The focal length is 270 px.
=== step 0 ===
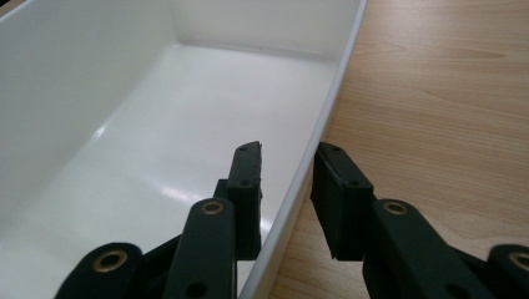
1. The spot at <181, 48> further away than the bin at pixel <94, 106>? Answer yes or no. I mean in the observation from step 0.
yes
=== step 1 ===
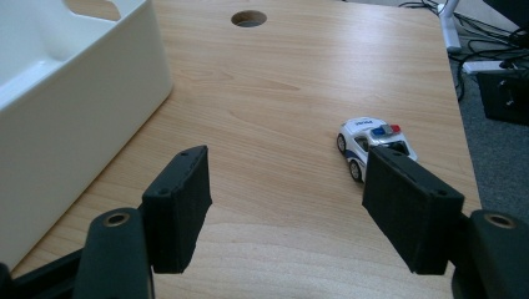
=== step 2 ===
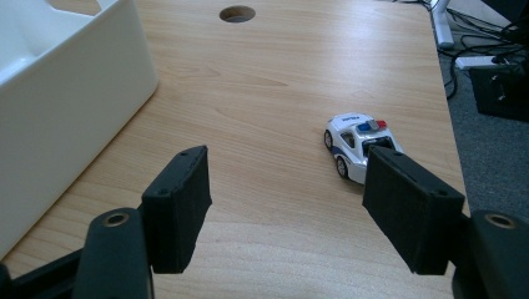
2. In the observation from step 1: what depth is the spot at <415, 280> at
Relative to the camera, the spot at <415, 280> sits at a depth of 16.3 cm.
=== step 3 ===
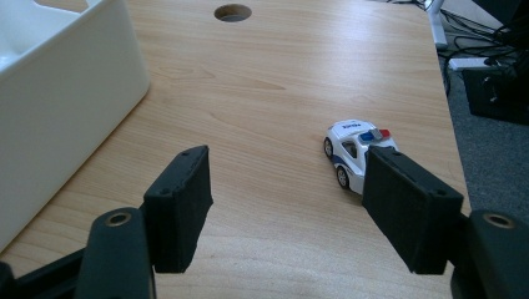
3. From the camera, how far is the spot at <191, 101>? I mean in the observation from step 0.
The spot at <191, 101> sits 23.4 cm from the camera.
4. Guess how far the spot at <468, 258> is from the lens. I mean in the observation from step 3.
Along the camera's viewing axis, the spot at <468, 258> is 6.4 cm out.
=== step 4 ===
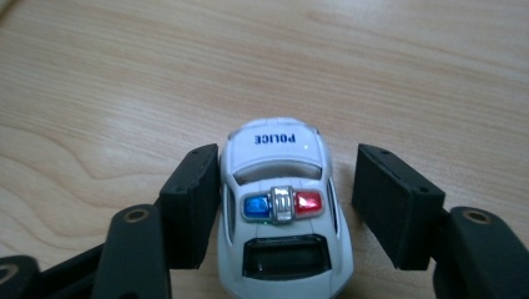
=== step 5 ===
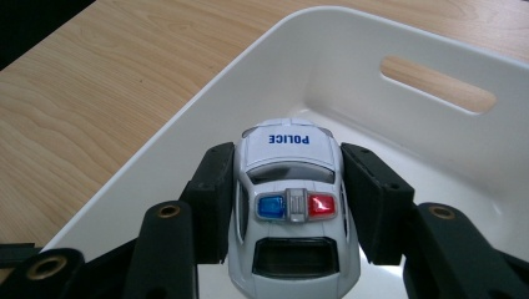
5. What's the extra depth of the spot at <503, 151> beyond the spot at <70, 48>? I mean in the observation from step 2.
Depth-wise, the spot at <503, 151> exceeds the spot at <70, 48> by 85.1 cm.
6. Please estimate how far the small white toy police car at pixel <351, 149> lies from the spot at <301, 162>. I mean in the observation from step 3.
distance from the small white toy police car at pixel <351, 149> to the spot at <301, 162> is roughly 3.9 cm
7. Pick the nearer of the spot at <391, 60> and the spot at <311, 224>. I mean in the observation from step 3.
Of the spot at <391, 60> and the spot at <311, 224>, the shallower in depth is the spot at <311, 224>.
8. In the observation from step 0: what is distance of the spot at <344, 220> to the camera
The range from the camera to the spot at <344, 220> is 7.5 cm.
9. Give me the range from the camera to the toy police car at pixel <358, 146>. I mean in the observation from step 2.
Measured from the camera, the toy police car at pixel <358, 146> is 18.3 cm away.
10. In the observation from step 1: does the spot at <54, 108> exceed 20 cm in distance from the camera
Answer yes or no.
no
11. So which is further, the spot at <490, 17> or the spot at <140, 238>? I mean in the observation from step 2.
Seen from the camera, of the spot at <490, 17> and the spot at <140, 238> the further one is the spot at <490, 17>.
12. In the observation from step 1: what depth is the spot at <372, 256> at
The spot at <372, 256> appears at a camera distance of 17.2 cm.
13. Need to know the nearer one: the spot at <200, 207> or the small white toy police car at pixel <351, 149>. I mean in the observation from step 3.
Comparing the spot at <200, 207> with the small white toy police car at pixel <351, 149>, the nearer to the camera is the spot at <200, 207>.
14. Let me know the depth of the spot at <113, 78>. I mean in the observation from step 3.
The z-distance from the camera to the spot at <113, 78> is 20.3 cm.
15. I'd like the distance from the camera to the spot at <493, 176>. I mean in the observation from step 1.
From the lens, the spot at <493, 176> is about 95.4 cm away.
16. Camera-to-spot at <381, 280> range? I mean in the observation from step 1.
Relative to the camera, the spot at <381, 280> sits at a depth of 16.3 cm.
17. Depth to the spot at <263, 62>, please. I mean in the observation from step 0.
The photo places the spot at <263, 62> at a depth of 24.9 cm.
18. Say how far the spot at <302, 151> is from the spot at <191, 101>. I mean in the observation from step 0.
The distance separating the spot at <302, 151> and the spot at <191, 101> is roughly 10.8 cm.
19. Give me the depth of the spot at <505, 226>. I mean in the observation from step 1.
The camera is separated from the spot at <505, 226> by 6.2 cm.
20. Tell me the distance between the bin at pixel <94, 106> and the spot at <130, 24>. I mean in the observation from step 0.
A straight line from the bin at pixel <94, 106> to the spot at <130, 24> would be 7.9 cm long.
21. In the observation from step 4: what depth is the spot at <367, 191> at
The camera sees the spot at <367, 191> at a depth of 8.4 cm.
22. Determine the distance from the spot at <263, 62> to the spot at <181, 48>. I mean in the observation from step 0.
From the spot at <263, 62> to the spot at <181, 48> it is 9.4 cm.
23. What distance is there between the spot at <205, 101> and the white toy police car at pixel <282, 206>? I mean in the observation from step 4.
The 3D distance between the spot at <205, 101> and the white toy police car at pixel <282, 206> comes to 7.2 cm.
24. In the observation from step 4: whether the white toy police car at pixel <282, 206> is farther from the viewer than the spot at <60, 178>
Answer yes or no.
no
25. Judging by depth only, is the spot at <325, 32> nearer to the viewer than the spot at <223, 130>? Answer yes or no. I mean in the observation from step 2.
no
